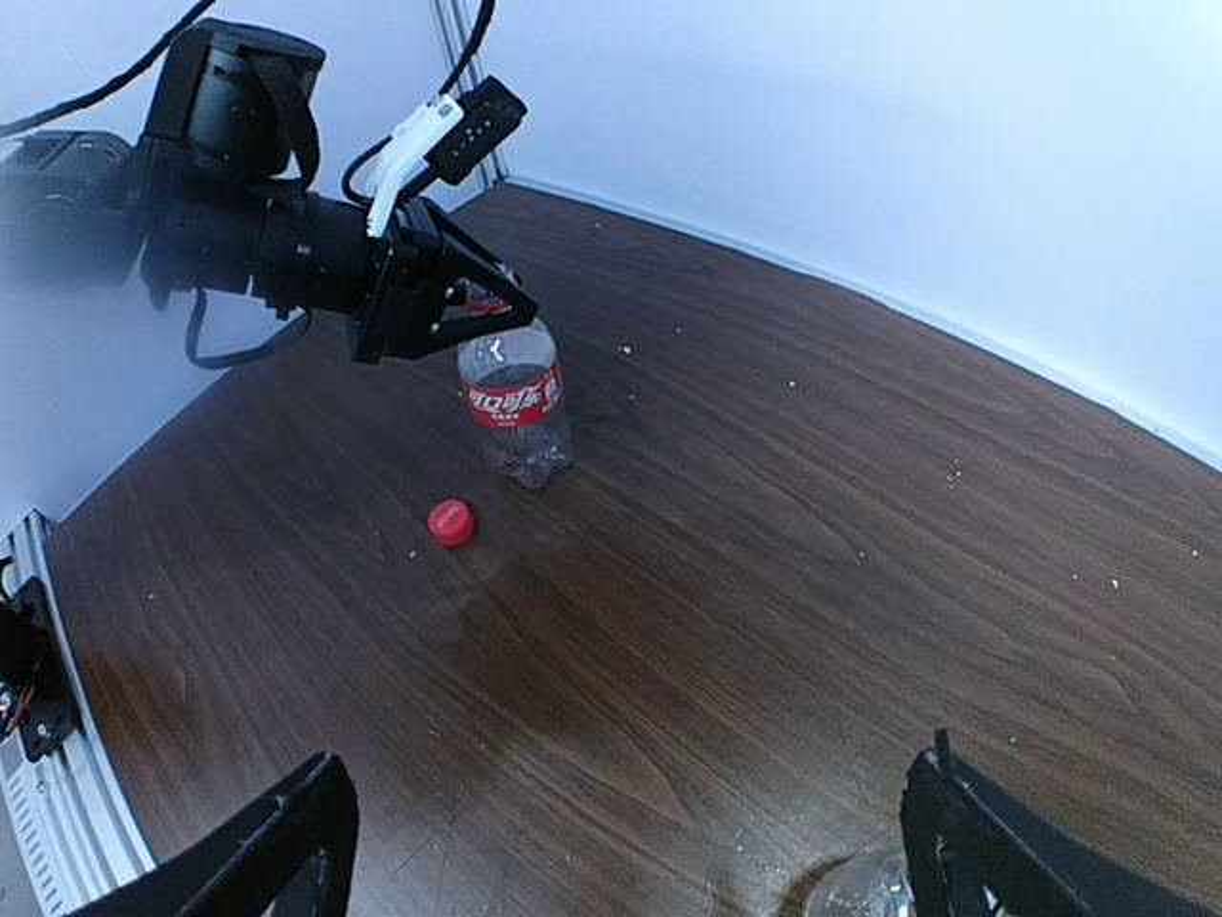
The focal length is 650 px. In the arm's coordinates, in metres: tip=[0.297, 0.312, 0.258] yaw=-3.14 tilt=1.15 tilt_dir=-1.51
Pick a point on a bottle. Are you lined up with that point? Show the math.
Bottle: pixel (506, 367)
Spot straight below the gripper: (697, 890)
Gap right in the picture ≈ -0.086 m
Gap up in the picture ≈ 0.265 m
Picture right, in the arm's axes = (cos(yaw), sin(yaw)) = (cos(-3.14), sin(-3.14)) = (-1.000, -0.002)
Picture up, in the arm's axes = (-sin(yaw), cos(yaw)) = (0.002, -1.000)
Move = gap right × picture right + gap up × picture up = -0.086 × (-1.000, -0.002) + 0.265 × (0.002, -1.000) = (0.087, -0.265) m
Target = tip + move = (0.297, 0.312) + (0.087, -0.265) = (0.384, 0.047) m
Distance to move = √(0.087² + (-0.265)²) = 0.279 m
Lined up (within 0.02 m)? 0.279 ≥ 0.02, so no
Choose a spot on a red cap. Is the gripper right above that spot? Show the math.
Red cap: pixel (451, 520)
Spot straight below the gripper: (697, 890)
Gap right in the picture ≈ -0.149 m
Gap up in the picture ≈ 0.232 m
Picture right, in the arm's axes = (cos(yaw), sin(yaw)) = (cos(-3.14), sin(-3.14)) = (-1.000, -0.002)
Picture up, in the arm's axes = (-sin(yaw), cos(yaw)) = (0.002, -1.000)
Move = gap right × picture right + gap up × picture up = -0.149 × (-1.000, -0.002) + 0.232 × (0.002, -1.000) = (0.149, -0.232) m
Target = tip + move = (0.297, 0.312) + (0.149, -0.232) = (0.446, 0.080) m
Distance to move = √(0.149² + (-0.232)²) = 0.276 m
Lined up (within 0.02 m)? 0.276 ≥ 0.02, so no
